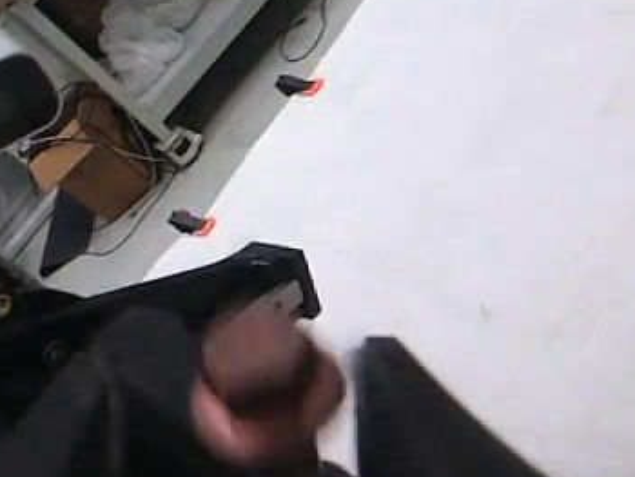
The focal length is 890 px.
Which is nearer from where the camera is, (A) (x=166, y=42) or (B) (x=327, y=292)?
(B) (x=327, y=292)

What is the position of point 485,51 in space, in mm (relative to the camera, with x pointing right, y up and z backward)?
(118, 132, -632)

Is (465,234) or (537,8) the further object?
(537,8)

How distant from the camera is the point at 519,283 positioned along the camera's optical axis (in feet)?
1.623

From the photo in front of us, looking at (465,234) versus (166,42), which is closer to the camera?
(465,234)

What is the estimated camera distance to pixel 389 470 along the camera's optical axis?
4.07 inches

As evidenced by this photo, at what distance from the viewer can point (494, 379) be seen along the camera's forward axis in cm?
47.0

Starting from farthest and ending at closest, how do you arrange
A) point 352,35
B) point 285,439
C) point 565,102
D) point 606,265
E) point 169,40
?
point 169,40 > point 352,35 > point 565,102 > point 606,265 > point 285,439

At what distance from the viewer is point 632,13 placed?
567 mm

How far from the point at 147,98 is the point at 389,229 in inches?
77.69

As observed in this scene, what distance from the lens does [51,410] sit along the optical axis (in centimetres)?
9.8

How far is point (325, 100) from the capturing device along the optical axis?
720 mm

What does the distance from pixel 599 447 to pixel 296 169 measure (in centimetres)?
33.2

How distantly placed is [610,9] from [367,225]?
0.206 m

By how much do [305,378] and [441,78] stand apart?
554mm

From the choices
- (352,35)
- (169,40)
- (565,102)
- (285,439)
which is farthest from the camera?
(169,40)

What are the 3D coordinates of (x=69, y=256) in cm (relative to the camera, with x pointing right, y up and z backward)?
(-76.6, -6.0, -271.6)

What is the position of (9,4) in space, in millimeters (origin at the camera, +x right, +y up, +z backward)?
(-753, 571, -2078)

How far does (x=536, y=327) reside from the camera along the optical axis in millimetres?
474

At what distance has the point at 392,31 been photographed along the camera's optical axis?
0.720m

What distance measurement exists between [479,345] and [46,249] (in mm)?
2544

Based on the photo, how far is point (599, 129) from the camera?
525 millimetres

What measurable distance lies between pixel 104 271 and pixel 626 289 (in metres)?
2.201
